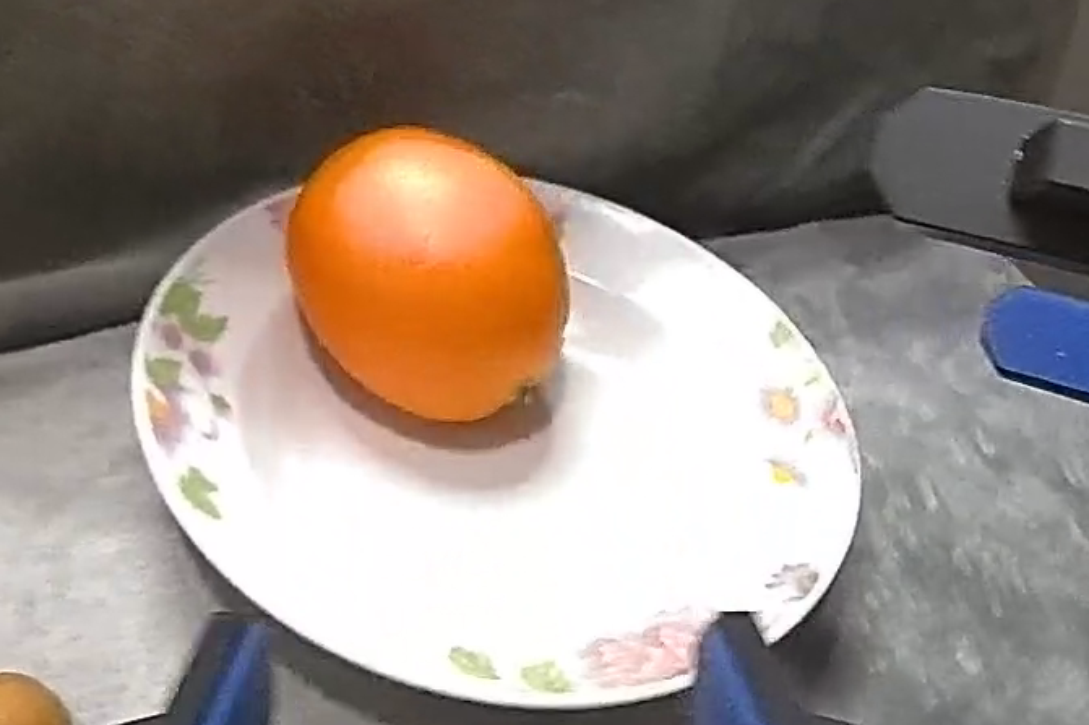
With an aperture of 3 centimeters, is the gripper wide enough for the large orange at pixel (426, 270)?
No.

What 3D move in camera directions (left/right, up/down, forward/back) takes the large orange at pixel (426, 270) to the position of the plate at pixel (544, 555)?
Right 2.8 centimeters; down 6.7 centimeters; forward 1.1 centimeters.

